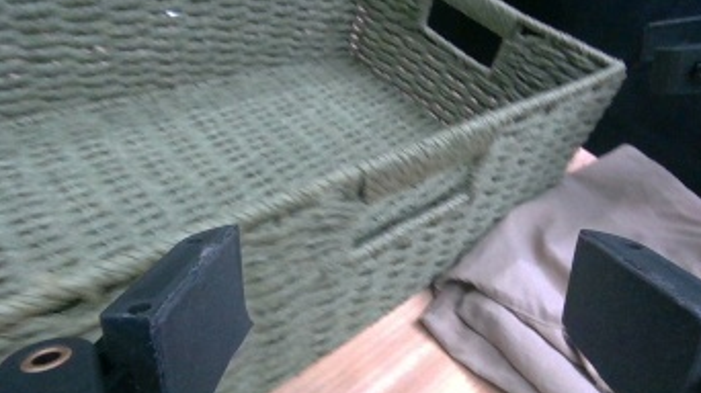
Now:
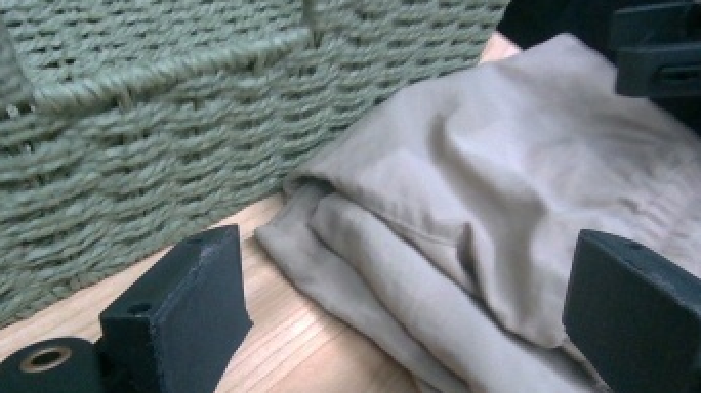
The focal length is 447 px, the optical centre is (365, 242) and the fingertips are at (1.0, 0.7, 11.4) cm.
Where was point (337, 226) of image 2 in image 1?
[479, 314]
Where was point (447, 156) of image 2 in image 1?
[549, 261]
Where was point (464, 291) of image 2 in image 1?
[570, 361]
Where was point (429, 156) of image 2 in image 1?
[536, 262]
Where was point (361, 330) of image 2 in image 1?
[501, 387]
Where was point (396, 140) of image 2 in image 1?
[514, 252]
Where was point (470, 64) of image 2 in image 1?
[556, 182]
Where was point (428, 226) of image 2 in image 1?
[543, 315]
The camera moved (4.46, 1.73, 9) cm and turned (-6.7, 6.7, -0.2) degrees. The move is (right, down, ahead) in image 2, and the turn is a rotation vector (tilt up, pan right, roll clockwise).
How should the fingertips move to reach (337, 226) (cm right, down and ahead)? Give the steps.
In image 1: (479, 314)
Lens distortion: small
With the camera's turn undone = (479, 314) rotated by (6.7, -6.7, 0.2) degrees = (424, 260)
Parallax in x = 424 - 337 = 87 px
Pixels from centre = 424 - 365 = 59 px
Depth = (focal length · move right - pixels from centre · move ahead) / parallax = (447 · 4.46 - 59 · 9) / 87 = (1993.62 - 531) / 87 = 1462.62 / 87 = 16.8 cm
Right of the camera = (x - centre x) · depth / focal length = (337 - 365) · 16.8 / 447 = -1.1 cm
Down from the camera = (y - centre y) · depth / focal length = (226 - 242) · 16.8 / 447 = -0.6 cm
Offset = (right, down, depth) - fingertips = (-1.1, -0.6, 16.8) - (1.0, 0.7, 11.4) = (-2.1, -1.3, 5.4) cm
Is that point where the fingertips would close? no
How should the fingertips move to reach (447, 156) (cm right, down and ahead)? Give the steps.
In image 1: (549, 261)
Lens distortion: small
With the camera's turn undone = (549, 261) rotated by (6.7, -6.7, 0.2) degrees = (491, 209)
Parallax in y = 209 - 156 = 53 px
Pixels from centre = 209 - 242 = -33 px
Depth = (focal length · move down - pixels from centre · move ahead) / parallax = (447 · 1.73 - (-33) · 9) / 53 = (773.31 - (-297)) / 53 = 1070.31 / 53 = 20.2 cm
Right of the camera = (x - centre x) · depth / focal length = (447 - 365) · 20.2 / 447 = 3.7 cm
Down from the camera = (y - centre y) · depth / focal length = (156 - 242) · 20.2 / 447 = -3.9 cm
Offset = (right, down, depth) - fingertips = (3.7, -3.9, 20.2) - (1.0, 0.7, 11.4) = (2.7, -4.6, 8.8) cm
Is that point where the fingertips would close? no
